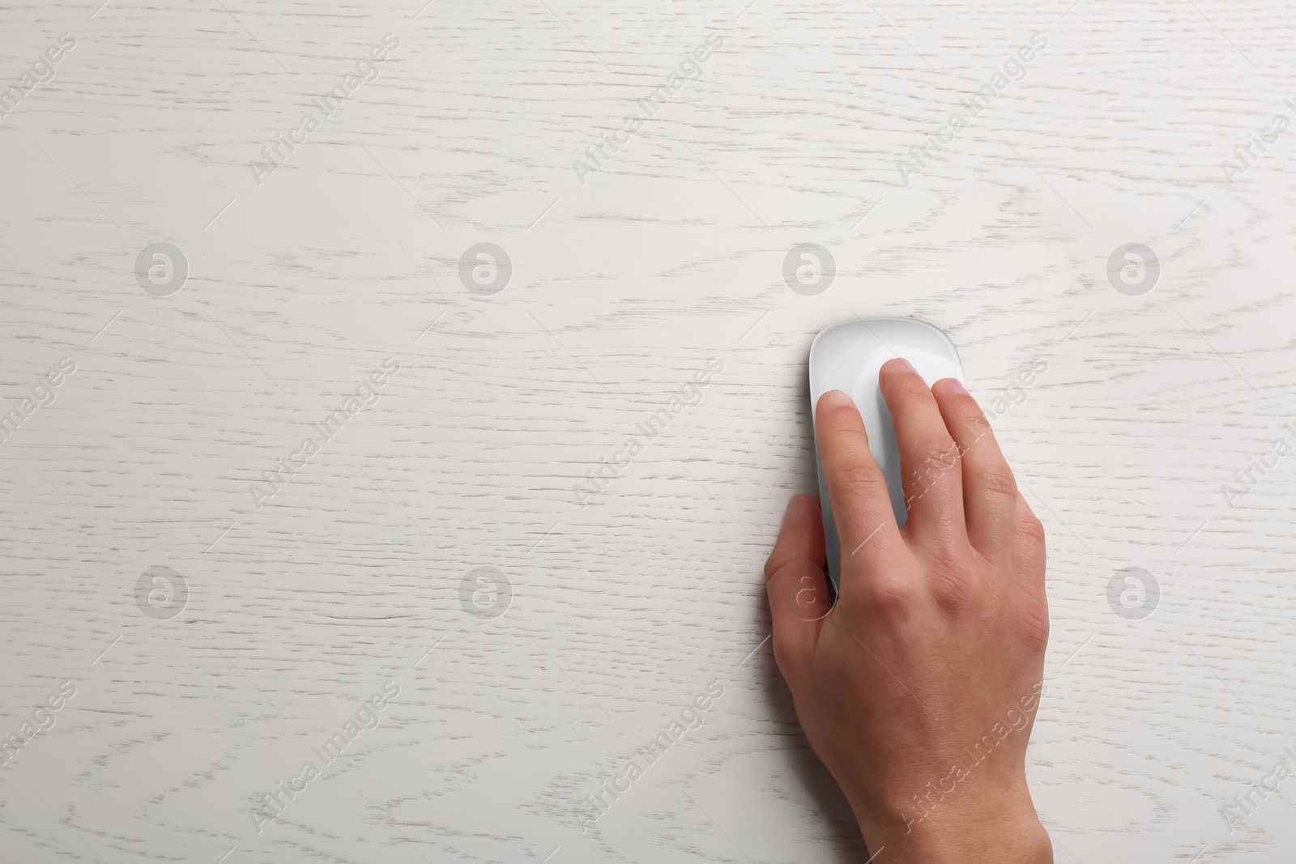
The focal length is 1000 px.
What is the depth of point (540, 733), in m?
0.365
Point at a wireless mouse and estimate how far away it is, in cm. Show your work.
Pixel: (859, 380)
Endpoints: (833, 595), (891, 317)
Size in pixels = √((891 − 833)² + (595 − 317)²) = 284 px
Physical size ≈ 10.3 cm
Distance from the camera = focal length × physical size / size in pixels = 1000 × 10.3 / 284 = 36.3 cm
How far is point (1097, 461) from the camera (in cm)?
37.6
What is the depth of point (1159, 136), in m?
0.386
